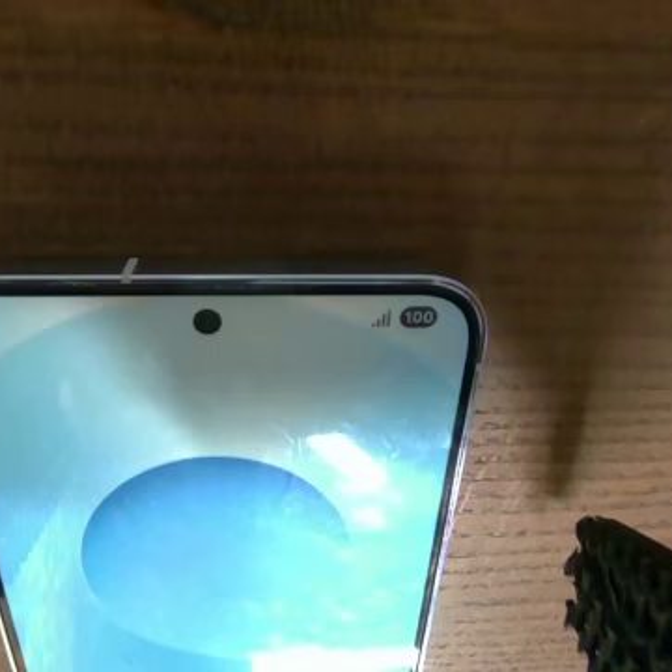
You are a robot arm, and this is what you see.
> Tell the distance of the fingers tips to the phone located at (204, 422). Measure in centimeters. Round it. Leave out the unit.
3
